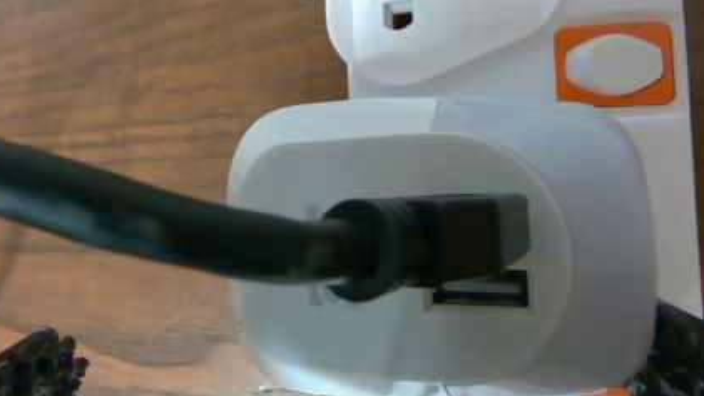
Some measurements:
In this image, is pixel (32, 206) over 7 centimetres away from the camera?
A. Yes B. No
B. No
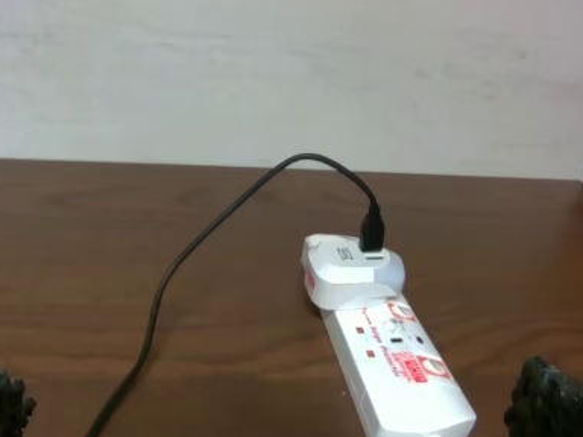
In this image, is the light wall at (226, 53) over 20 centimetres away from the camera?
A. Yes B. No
A. Yes
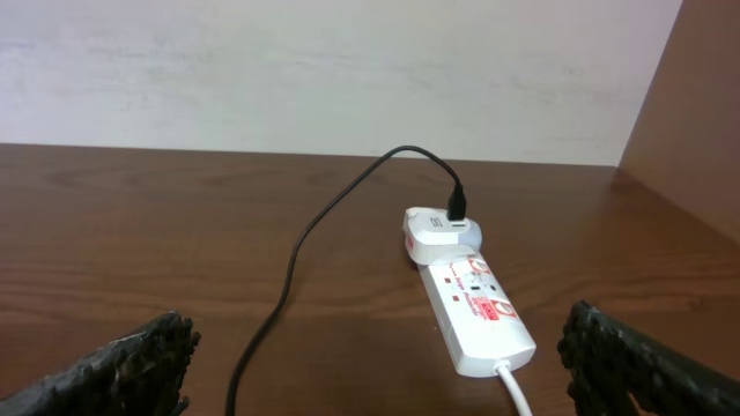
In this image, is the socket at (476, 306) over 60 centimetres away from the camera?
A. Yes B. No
B. No
